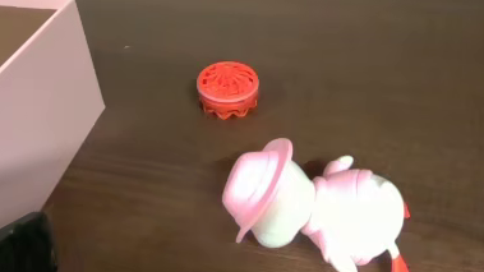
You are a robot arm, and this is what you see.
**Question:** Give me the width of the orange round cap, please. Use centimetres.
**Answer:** ~5.0 centimeters

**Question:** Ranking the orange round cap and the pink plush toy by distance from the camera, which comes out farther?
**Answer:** the orange round cap

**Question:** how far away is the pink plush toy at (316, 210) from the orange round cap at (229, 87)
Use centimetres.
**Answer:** ~13.5 centimeters

